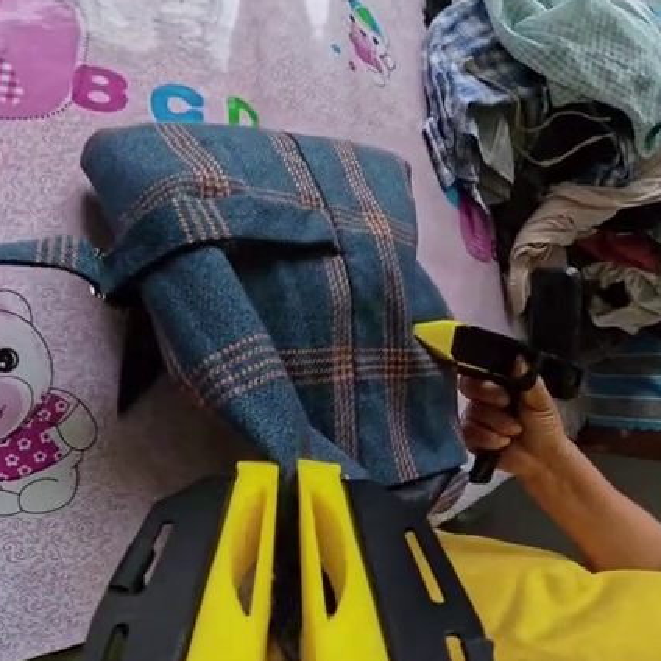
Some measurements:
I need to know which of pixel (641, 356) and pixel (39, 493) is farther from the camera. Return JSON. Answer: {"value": "pixel (641, 356)"}
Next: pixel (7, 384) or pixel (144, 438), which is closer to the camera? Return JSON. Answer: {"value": "pixel (7, 384)"}
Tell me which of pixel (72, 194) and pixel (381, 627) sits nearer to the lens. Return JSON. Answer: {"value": "pixel (381, 627)"}
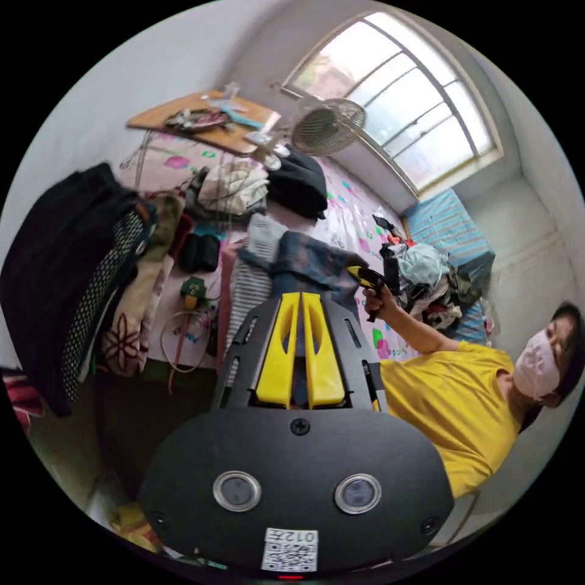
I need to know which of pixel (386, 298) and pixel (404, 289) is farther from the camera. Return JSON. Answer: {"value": "pixel (404, 289)"}
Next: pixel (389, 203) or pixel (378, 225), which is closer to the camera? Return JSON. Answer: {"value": "pixel (378, 225)"}
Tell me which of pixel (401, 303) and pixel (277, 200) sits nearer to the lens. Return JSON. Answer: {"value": "pixel (277, 200)"}
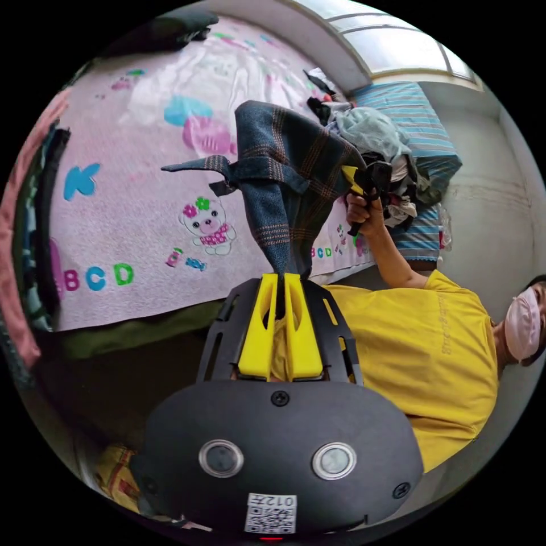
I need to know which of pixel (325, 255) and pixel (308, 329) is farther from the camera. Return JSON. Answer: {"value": "pixel (325, 255)"}
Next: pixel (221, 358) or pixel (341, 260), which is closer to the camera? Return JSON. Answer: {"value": "pixel (221, 358)"}
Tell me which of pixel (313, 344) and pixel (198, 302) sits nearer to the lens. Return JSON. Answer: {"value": "pixel (313, 344)"}
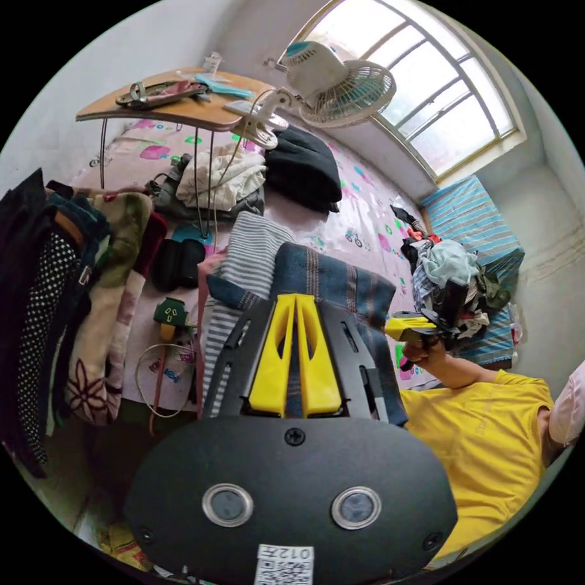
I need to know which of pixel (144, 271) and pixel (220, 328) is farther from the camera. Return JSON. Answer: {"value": "pixel (144, 271)"}
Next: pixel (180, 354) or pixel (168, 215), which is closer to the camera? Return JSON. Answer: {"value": "pixel (180, 354)"}
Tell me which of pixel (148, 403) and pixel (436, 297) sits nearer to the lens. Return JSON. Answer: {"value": "pixel (148, 403)"}
